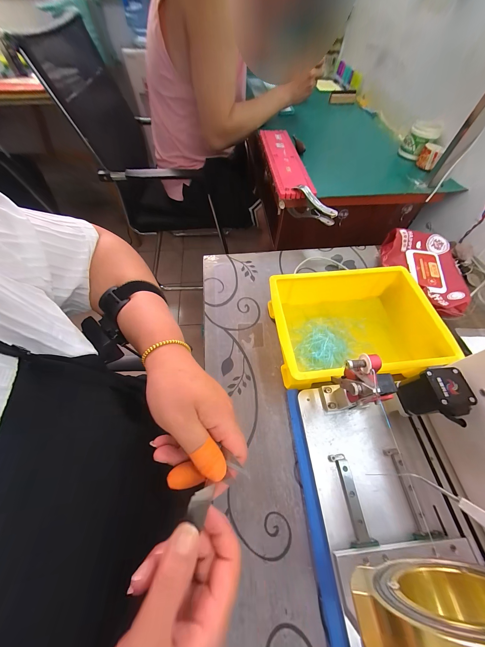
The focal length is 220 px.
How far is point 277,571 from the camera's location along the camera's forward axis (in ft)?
0.799

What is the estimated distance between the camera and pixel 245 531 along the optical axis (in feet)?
0.848

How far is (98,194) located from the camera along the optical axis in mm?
1376

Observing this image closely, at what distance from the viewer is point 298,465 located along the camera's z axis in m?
0.294

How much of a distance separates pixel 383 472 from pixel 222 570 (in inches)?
8.63

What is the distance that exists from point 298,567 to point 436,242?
57.1cm

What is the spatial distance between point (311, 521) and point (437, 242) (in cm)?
52.8

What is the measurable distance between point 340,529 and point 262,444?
11.8 cm

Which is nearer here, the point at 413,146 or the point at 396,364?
the point at 396,364

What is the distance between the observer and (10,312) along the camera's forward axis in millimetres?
171

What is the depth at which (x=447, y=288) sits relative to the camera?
1.322 ft

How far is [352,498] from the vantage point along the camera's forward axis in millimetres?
257

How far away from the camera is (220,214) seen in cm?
92.3

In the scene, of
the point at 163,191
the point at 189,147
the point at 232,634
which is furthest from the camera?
the point at 163,191

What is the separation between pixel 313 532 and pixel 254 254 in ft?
1.531

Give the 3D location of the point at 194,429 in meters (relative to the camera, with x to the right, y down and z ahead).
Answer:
(-0.039, 0.086, 0.180)

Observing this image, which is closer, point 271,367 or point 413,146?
point 271,367

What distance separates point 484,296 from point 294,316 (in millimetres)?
371

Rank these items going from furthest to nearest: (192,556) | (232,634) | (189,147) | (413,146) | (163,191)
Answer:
(163,191), (189,147), (413,146), (232,634), (192,556)

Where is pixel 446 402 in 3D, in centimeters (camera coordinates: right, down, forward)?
(21.3, 8.2, 23.0)

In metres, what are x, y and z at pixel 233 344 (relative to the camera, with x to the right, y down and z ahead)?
(-0.015, 0.037, 0.384)

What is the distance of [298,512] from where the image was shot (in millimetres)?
269

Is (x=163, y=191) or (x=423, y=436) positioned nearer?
(x=423, y=436)
